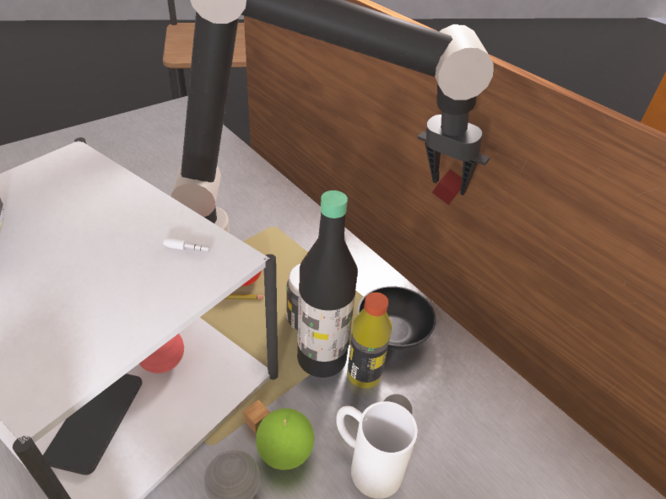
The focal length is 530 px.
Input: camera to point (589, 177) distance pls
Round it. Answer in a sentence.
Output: The camera is separated from point (589, 177) by 79 centimetres.
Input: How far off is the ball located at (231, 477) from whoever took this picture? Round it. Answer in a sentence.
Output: The distance between the lens and the ball located at (231, 477) is 60 centimetres.
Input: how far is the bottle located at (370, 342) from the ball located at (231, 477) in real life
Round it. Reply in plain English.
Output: Straight-line distance, the ball located at (231, 477) to the bottle located at (370, 342): 23 centimetres.
